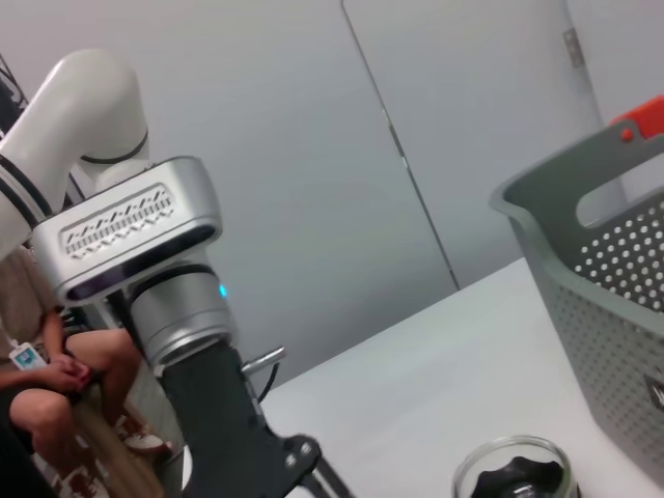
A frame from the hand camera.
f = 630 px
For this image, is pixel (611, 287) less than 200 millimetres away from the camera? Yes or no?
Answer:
No
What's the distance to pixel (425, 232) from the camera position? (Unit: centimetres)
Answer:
85.2 centimetres
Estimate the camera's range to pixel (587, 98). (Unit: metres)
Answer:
0.807 metres
